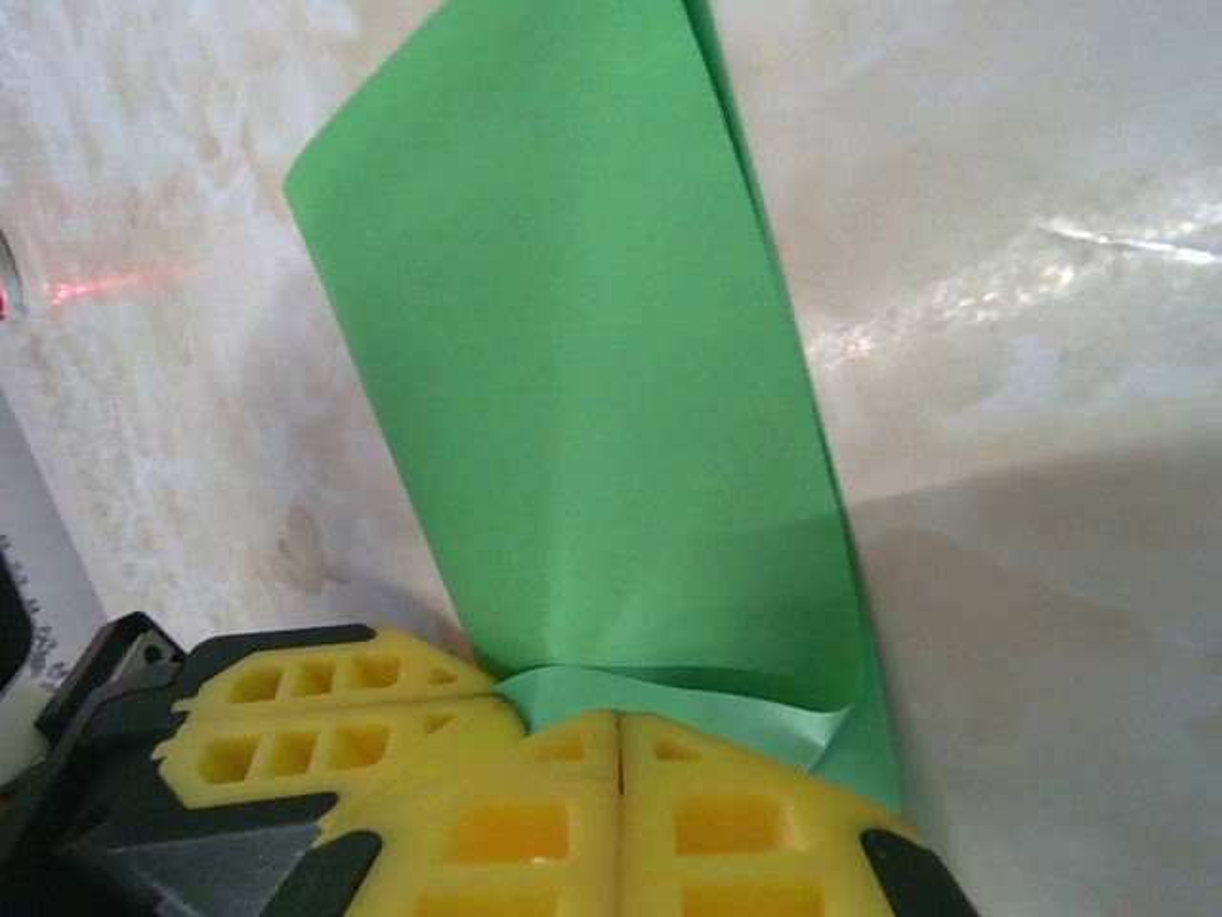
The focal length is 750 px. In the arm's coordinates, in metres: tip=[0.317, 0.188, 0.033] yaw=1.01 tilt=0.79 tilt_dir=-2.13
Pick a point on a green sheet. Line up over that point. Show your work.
Green sheet: pixel (527, 209)
Going straight down, the gripper lands at: (729, 661)
Error right in the image ~ -0.039 m
Error up in the image ~ 0.059 m
Image right, in the arm's axes = (cos(yaw), sin(yaw)) = (cos(1.01), sin(1.01)) = (0.532, 0.847)
Image up, in the arm's axes = (-sin(yaw), cos(yaw)) = (-0.847, 0.532)
Move = error right * image right + error up * image up = -0.039 * (0.532, 0.847) + 0.059 * (-0.847, 0.532) = (-0.071, -0.002) m
Goal = tip + move = (0.317, 0.188) + (-0.071, -0.002) = (0.246, 0.186) m
Distance to move = sqrt((-0.071)**2 + (-0.002)**2) = 0.071 m
Lined up already (within 0.02 m)? 0.071 >= 0.02, so no
